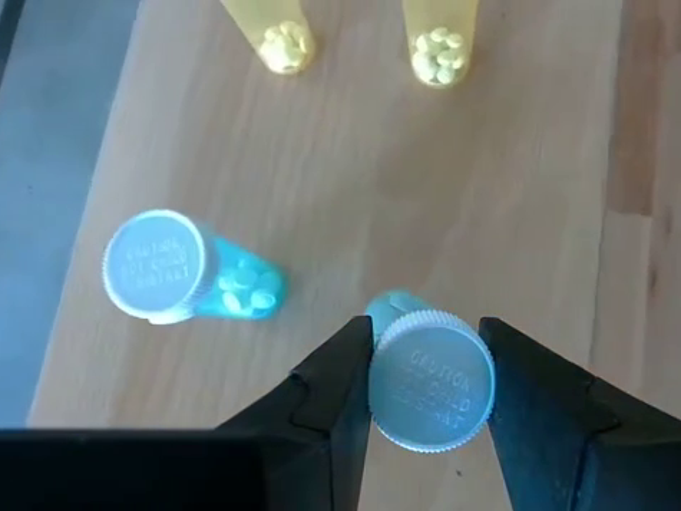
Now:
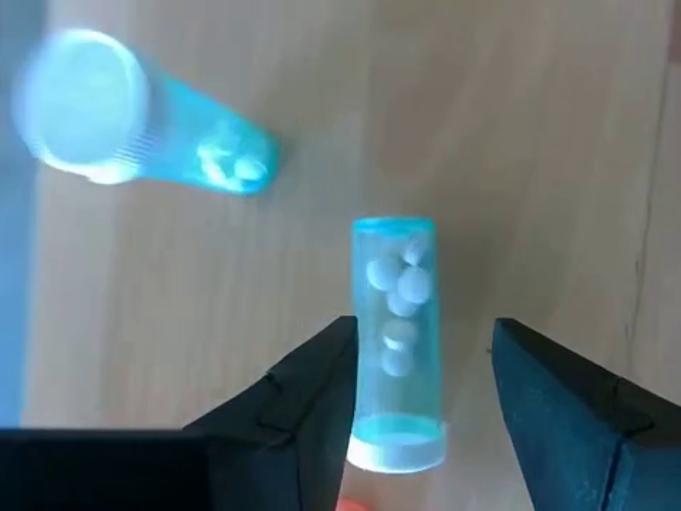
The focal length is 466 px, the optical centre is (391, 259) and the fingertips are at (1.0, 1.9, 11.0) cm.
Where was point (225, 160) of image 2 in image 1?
[243, 293]
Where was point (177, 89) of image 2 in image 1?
[221, 246]
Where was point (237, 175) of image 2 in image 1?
[251, 305]
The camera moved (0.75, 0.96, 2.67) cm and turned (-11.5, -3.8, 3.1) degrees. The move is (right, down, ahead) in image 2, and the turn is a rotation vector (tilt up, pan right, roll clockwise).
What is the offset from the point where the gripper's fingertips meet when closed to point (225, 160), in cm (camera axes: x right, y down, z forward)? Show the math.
Match in image 1: (243, 293)
Lens distortion: small
Corrected for the turn = (243, 293) rotated by (11.5, 3.8, -3.1) degrees = (275, 206)
Disparity in x = 275 - 225 = 50 px
Pixels from centre = 275 - 391 = -116 px
Depth = (focal length · move right - pixels from centre · move ahead) / disparity = (466 · 0.75 - (-116) · 2.67) / 50 = (349.5 - (-309.72)) / 50 = 659.22 / 50 = 13.2 cm
Right of the camera = (x - centre x) · depth / focal length = (225 - 391) · 13.2 / 466 = -4.7 cm
Down from the camera = (y - centre y) · depth / focal length = (160 - 259) · 13.2 / 466 = -2.8 cm
Offset = (right, down, depth) - fingertips = (-4.7, -2.8, 13.2) - (1.0, 1.9, 11.0) = (-5.7, -4.7, 2.2) cm
Between the fingers? no
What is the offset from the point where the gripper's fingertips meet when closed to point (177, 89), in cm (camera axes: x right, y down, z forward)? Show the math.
Match in image 1: (221, 246)
Lens distortion: small
Corrected for the turn = (221, 246) rotated by (11.5, 3.8, -3.1) degrees = (249, 160)
Disparity in x = 249 - 177 = 72 px
Pixels from centre = 249 - 391 = -142 px
Depth = (focal length · move right - pixels from centre · move ahead) / disparity = (466 · 0.75 - (-142) · 2.67) / 72 = (349.5 - (-379.14)) / 72 = 728.64 / 72 = 10.1 cm
Right of the camera = (x - centre x) · depth / focal length = (177 - 391) · 10.1 / 466 = -4.6 cm
Down from the camera = (y - centre y) · depth / focal length = (89 - 259) · 10.1 / 466 = -3.7 cm
Offset = (right, down, depth) - fingertips = (-4.6, -3.7, 10.1) - (1.0, 1.9, 11.0) = (-5.6, -5.6, -0.9) cm
Between the fingers? no
